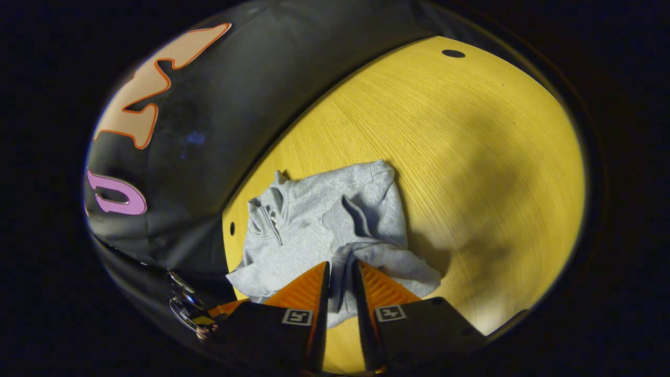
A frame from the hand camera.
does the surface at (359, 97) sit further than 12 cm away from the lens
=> yep
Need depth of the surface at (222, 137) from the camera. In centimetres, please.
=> 28.4
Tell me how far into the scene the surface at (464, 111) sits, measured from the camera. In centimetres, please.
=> 15.3
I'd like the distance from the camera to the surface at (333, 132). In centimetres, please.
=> 29.8
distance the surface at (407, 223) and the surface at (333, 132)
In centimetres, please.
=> 22.3
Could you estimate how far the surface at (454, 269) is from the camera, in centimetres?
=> 13.1
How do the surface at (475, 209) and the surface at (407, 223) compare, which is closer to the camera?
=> surface at (475, 209)
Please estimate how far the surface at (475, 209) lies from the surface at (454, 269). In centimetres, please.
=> 7.8
